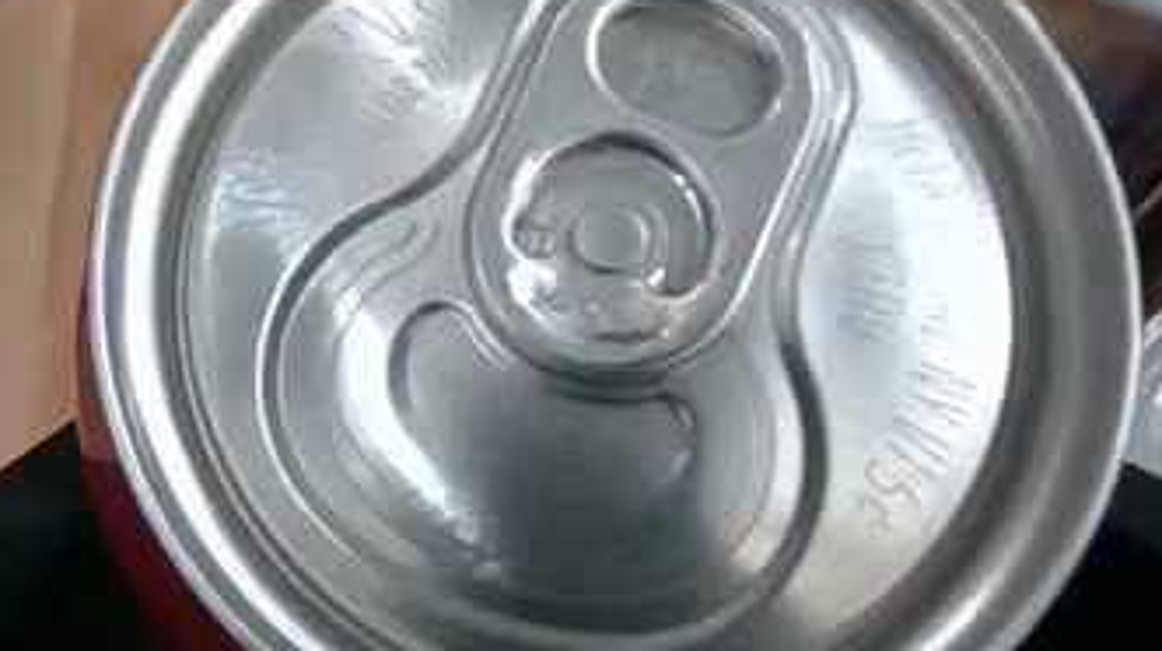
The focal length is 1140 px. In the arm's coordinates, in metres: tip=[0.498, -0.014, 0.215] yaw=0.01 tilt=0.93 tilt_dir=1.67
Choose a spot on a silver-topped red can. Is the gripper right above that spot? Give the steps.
Silver-topped red can: pixel (607, 348)
Going straight down, the gripper lands at: (572, 428)
Error right in the picture ~ 0.003 m
Error up in the picture ~ -0.016 m, after correcting for the viewing angle (in raw pixels, the point is above the landing spot)
Picture right, in the arm's axes = (cos(yaw), sin(yaw)) = (cos(0.01), sin(0.01)) = (1.000, 0.010)
Picture up, in the arm's axes = (-sin(yaw), cos(yaw)) = (-0.010, 1.000)
Move = error right * picture right + error up * picture up = 0.003 * (1.000, 0.010) + (-0.016) * (-0.010, 1.000) = (0.003, -0.016) m
New position = tip + move = (0.498, -0.014) + (0.003, -0.016) = (0.501, -0.030) m
Distance to move = sqrt(0.003**2 + (-0.016)**2) = 0.016 m
Lined up (within 0.02 m)? 0.016 < 0.02, so yes
